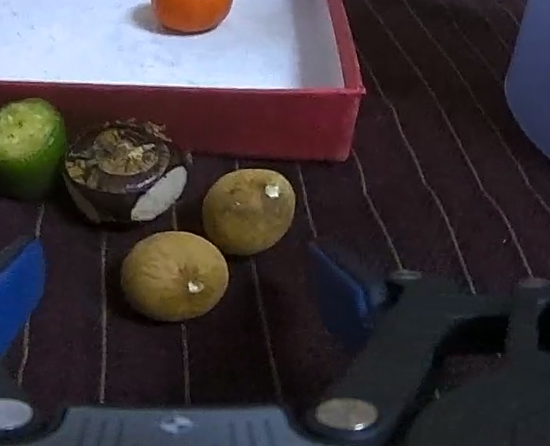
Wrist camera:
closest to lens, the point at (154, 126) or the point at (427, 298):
point at (427, 298)
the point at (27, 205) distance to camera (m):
0.203
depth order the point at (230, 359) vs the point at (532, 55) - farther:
point at (532, 55)
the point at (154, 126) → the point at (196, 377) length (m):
0.095
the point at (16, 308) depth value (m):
0.110
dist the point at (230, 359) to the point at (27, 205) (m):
0.096
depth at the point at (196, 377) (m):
0.163
